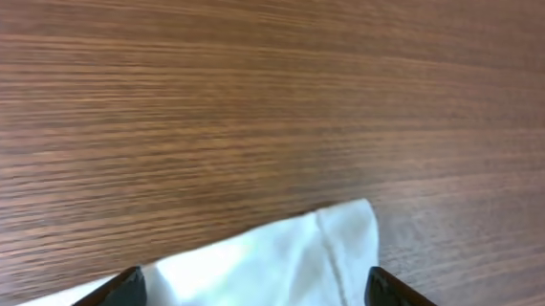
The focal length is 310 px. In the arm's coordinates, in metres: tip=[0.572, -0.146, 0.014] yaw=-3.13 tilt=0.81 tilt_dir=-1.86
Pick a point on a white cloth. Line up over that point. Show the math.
White cloth: at (263, 288)
Going straight down, the gripper lands at: (239, 281)
Error right in the picture ≈ 0.009 m
Error up in the picture ≈ -0.002 m
Picture right, in the arm's axes = (cos(yaw), sin(yaw)) = (cos(-3.13), sin(-3.13)) = (-1.000, -0.012)
Picture up, in the arm's axes = (-sin(yaw), cos(yaw)) = (0.012, -1.000)
Move = error right × picture right + error up × picture up = 0.009 × (-1.000, -0.012) + (-0.002) × (0.012, -1.000) = (-0.009, 0.002) m
New position = tip + move = (0.572, -0.146) + (-0.009, 0.002) = (0.563, -0.144) m
Distance to move = √((-0.009)² + 0.002²) = 0.009 m
Lined up already (within 0.02 m)? 0.009 < 0.02, so yes
